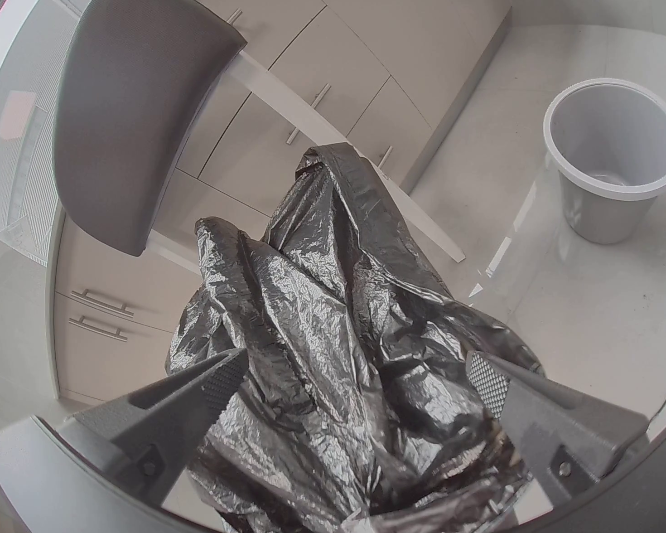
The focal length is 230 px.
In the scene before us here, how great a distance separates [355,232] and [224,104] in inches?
15.76

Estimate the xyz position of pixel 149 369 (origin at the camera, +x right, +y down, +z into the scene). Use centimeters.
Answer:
(-50.2, 29.3, 53.4)

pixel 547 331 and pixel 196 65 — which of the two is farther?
pixel 547 331

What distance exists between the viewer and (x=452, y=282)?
54.8 cm

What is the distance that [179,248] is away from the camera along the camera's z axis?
0.394 m

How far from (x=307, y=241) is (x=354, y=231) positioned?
0.128 ft

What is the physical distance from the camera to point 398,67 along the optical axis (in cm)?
44.3

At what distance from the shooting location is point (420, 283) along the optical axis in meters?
0.123

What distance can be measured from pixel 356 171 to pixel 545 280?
0.487 m

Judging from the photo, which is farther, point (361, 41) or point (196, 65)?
point (361, 41)

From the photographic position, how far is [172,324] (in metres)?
0.511

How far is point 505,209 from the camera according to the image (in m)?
0.483

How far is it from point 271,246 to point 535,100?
33.60 inches

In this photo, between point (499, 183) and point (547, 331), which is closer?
point (547, 331)

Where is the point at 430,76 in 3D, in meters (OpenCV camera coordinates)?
(0.263, -0.519, 0.486)

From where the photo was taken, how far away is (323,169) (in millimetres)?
185

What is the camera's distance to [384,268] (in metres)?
0.133

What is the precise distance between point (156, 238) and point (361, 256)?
1.306 ft

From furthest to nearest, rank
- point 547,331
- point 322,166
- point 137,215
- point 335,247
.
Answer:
1. point 547,331
2. point 137,215
3. point 322,166
4. point 335,247

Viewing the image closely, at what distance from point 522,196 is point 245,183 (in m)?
0.645

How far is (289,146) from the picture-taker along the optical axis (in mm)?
446

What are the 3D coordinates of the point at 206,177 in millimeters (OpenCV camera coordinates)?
(-246, -165, 405)

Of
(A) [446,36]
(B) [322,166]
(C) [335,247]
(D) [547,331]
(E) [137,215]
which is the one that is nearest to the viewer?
(C) [335,247]
